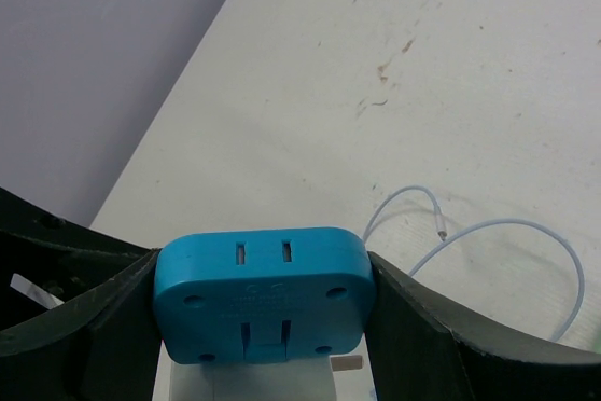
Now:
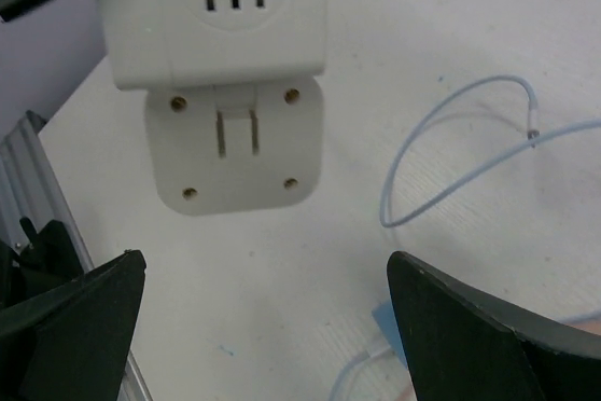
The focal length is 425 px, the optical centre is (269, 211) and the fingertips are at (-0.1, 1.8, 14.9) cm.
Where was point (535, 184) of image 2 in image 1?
[465, 259]
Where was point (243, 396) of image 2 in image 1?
out of view
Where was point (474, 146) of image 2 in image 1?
[413, 235]
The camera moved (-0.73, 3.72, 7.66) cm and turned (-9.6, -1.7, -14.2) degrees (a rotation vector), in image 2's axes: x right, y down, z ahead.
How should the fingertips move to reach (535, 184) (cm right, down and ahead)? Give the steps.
Same point in image 1: (465, 259)
Lens distortion: small
Corrected for the turn = (465, 259) rotated by (9.6, 1.7, 14.2) degrees = (468, 237)
Shift in x = 468 − 535 = -67 px
Pixels from centre = 468 − 269 = 199 px
Depth = (focal length × move right − pixels from centre × move ahead) / shift = (425 × (-0.73) − 199 × 7.66) / (-67) = (-310.25 − 1524.34) / (-67) = -1834.59 / (-67) = 27.4 cm
Right of the camera ≈ 17.4 cm
Down from the camera ≈ -1.7 cm
Offset = (right, down, depth) − fingertips = (17.4, -1.7, 27.4) − (-0.1, 1.8, 14.9) = (17.5, -3.5, 12.5) cm
Between the fingers? no
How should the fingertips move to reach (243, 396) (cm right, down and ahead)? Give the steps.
Same point in image 1: out of view, so can't triangulate
Depth by eye ≈ 32.0 cm
Right of the camera = (x − centre x) × depth / focal length = (243 − 269) × 32.0 / 425 = -2.0 cm
Down from the camera = (y − centre y) × depth / focal length = (396 − 211) × 32.0 / 425 = 13.9 cm
Offset = (right, down, depth) − fingertips = (-2.0, 13.9, 32.0) − (-0.1, 1.8, 14.9) = (-1.9, 12.1, 17.1) cm
Between the fingers? no
